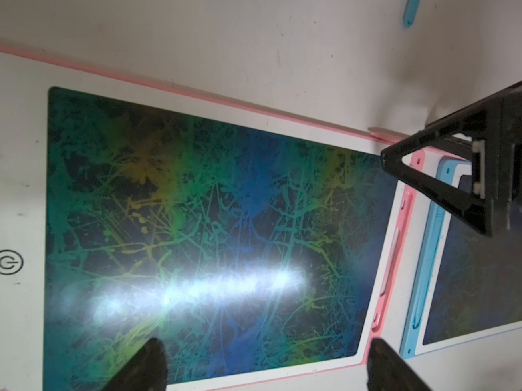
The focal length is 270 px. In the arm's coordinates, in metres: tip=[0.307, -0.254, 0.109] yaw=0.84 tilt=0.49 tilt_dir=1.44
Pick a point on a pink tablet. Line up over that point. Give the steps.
Pink tablet: pixel (216, 232)
Going straight down, the gripper lands at: (210, 256)
Gap right in the picture ≈ 0.004 m
Gap up in the picture ≈ 0.015 m
Picture right, in the arm's axes = (cos(yaw), sin(yaw)) = (cos(0.84), sin(0.84)) = (0.667, 0.745)
Picture up, in the arm's axes = (-sin(yaw), cos(yaw)) = (-0.745, 0.667)
Move = gap right × picture right + gap up × picture up = 0.004 × (0.667, 0.745) + 0.015 × (-0.745, 0.667) = (-0.009, 0.013) m
New position = tip + move = (0.307, -0.254) + (-0.009, 0.013) = (0.298, -0.241) m
Distance to move = √((-0.009)² + 0.013²) = 0.016 m
Lined up before moving (within 0.02 m)? 0.016 < 0.02, so yes
